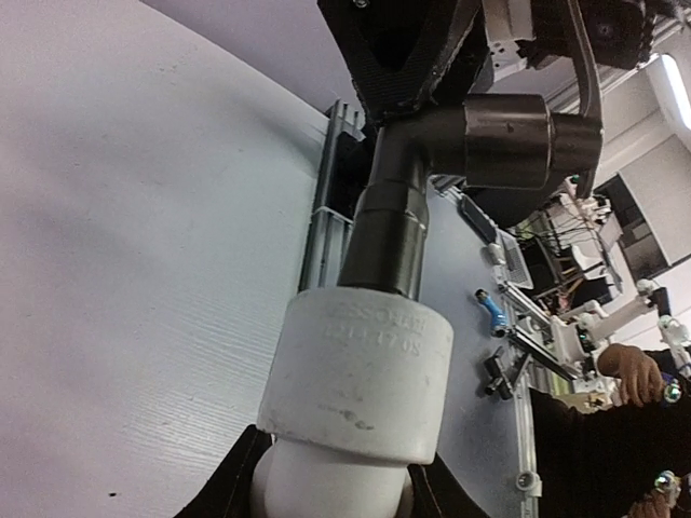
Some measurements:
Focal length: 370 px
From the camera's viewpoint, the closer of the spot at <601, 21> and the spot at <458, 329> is the spot at <601, 21>.
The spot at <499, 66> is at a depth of 421 millimetres.
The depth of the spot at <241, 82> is 570 millimetres.
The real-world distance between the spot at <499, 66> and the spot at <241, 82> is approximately 413 millimetres.
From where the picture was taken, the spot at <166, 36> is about 503 millimetres away.
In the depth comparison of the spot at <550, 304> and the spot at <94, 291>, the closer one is the spot at <94, 291>.
